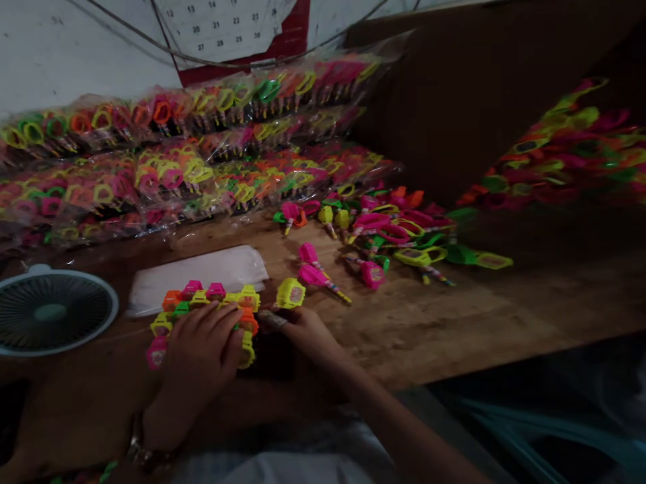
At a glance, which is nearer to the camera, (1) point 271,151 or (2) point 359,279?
(2) point 359,279

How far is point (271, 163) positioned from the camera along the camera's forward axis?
58.6cm

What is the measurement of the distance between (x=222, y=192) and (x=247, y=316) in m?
0.395

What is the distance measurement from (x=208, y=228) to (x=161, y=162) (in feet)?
0.767

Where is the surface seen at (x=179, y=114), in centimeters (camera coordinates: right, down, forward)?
(-32.4, -41.2, 40.8)

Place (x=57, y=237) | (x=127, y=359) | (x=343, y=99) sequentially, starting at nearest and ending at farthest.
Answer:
(x=127, y=359)
(x=57, y=237)
(x=343, y=99)

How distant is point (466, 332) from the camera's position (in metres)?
0.419

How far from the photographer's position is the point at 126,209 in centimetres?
36.8

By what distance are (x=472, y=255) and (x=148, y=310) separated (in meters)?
0.608

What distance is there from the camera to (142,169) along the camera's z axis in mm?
319

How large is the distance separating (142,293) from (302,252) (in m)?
0.354

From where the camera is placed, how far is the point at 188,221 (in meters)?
0.505

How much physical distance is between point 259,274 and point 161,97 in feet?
1.836

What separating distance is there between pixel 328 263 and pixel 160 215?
16.63 inches

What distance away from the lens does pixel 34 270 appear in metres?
0.187

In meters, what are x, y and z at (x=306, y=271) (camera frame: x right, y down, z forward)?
(-0.031, 0.075, 0.422)

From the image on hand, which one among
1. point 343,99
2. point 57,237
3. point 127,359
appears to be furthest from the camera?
point 343,99

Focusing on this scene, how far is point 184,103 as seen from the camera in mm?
394

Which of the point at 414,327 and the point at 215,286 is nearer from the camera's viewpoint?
the point at 215,286

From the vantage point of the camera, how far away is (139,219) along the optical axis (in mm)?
387

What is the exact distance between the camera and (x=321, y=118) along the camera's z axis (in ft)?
1.956

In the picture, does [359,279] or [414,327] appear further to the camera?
[359,279]

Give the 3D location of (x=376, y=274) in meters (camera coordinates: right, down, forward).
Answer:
(0.086, 0.076, 0.431)
